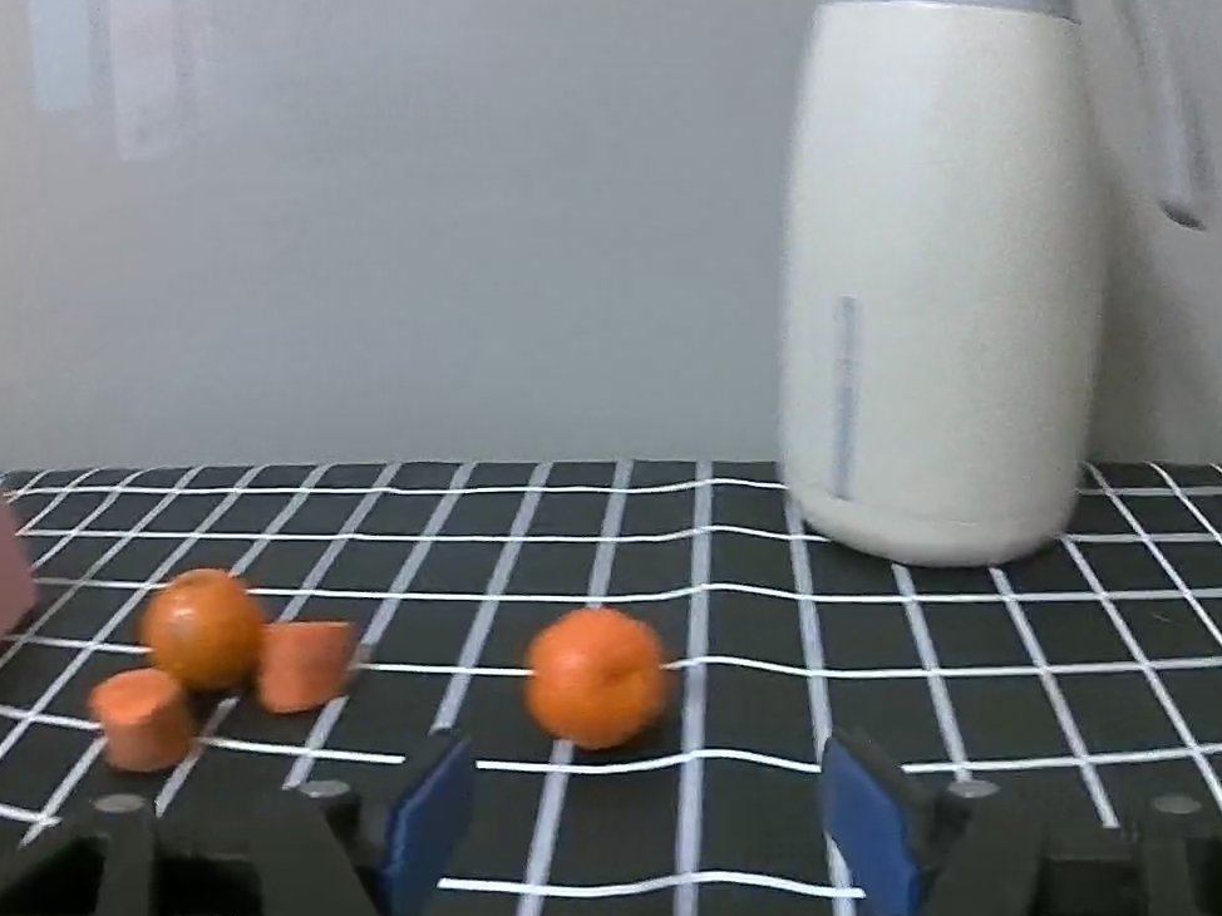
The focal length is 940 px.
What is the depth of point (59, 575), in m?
0.361
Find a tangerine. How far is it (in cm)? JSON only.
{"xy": [597, 687], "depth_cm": 24.9}
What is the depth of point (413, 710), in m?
0.283
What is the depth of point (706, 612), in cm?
32.5
